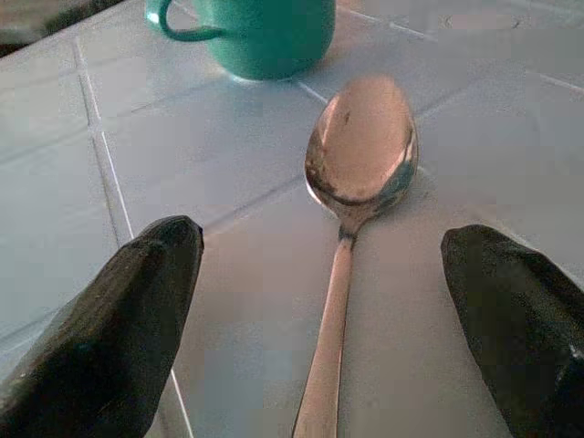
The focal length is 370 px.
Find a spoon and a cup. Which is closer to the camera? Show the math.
Spoon: at (361, 154), depth: about 13.3 cm
Cup: at (260, 38), depth: about 18.6 cm
Depths: 13.3 < 18.6
Closer to the camera: spoon
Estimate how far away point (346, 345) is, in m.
0.095
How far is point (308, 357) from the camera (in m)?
0.094
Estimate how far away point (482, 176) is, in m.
0.139
